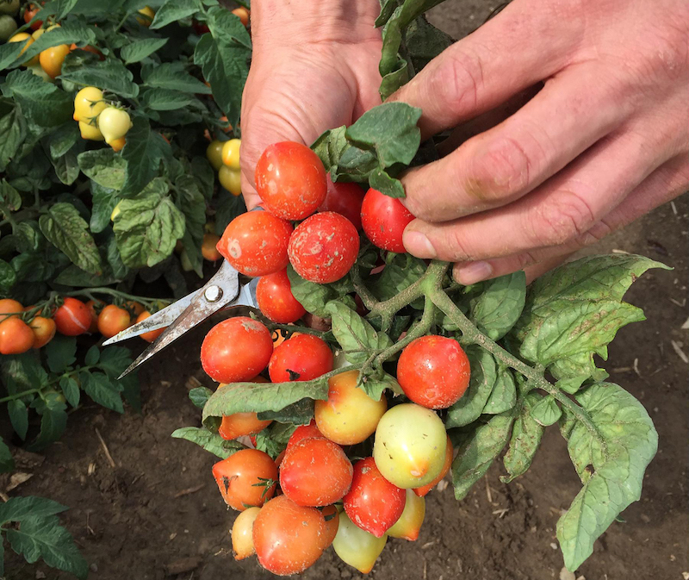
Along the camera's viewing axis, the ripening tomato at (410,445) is 12.1 in out.
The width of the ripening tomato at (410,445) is 1.2 in.
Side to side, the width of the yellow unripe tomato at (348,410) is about 1.1 in.
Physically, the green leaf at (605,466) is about 2.7 in in length.
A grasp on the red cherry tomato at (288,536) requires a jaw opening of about 1.2 in.
